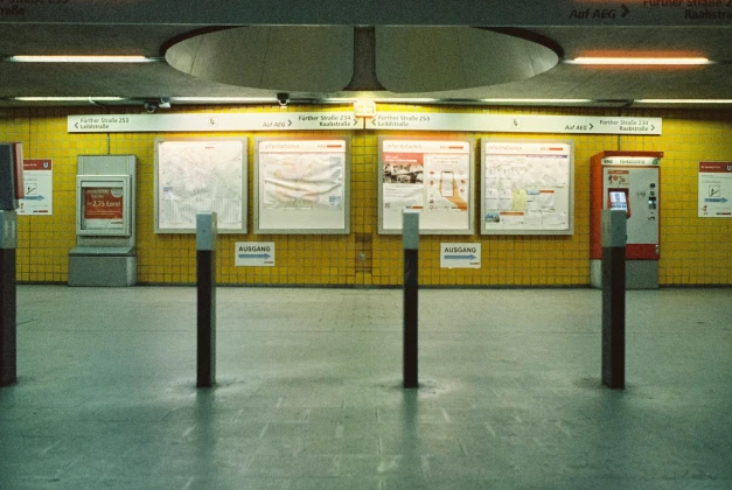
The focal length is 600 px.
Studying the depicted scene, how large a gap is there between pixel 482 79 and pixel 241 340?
6050 mm

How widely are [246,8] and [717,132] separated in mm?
9737

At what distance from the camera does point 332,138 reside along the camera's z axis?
35.8ft

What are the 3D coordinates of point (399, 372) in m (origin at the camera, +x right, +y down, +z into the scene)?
(0.25, 0.95, 4.52)

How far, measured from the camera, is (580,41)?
7213 millimetres

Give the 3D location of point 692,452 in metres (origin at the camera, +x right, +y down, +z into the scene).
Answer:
(1.56, 0.99, 2.91)

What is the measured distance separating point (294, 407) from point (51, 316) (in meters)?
5.01

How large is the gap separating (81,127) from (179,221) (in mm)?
2576

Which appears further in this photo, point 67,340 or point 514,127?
point 514,127

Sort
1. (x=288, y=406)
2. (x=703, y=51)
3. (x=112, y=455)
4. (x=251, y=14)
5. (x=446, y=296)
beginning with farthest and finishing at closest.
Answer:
(x=446, y=296) → (x=703, y=51) → (x=251, y=14) → (x=288, y=406) → (x=112, y=455)

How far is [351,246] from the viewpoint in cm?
1102

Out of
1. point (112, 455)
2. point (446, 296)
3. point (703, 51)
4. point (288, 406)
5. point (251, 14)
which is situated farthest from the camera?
point (446, 296)

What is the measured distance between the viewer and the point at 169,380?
4.27 metres

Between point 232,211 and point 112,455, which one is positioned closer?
point 112,455

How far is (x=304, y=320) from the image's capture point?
7.18 m

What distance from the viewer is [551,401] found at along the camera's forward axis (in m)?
3.77

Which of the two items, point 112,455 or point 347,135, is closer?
point 112,455

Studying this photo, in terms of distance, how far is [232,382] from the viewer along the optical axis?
13.9ft

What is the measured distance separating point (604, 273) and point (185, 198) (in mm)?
8586

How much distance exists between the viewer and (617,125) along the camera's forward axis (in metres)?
11.1

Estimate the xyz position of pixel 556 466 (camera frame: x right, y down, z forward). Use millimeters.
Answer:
(850, 988, 2726)

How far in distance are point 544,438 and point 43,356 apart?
161 inches

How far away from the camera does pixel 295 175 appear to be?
1092 cm
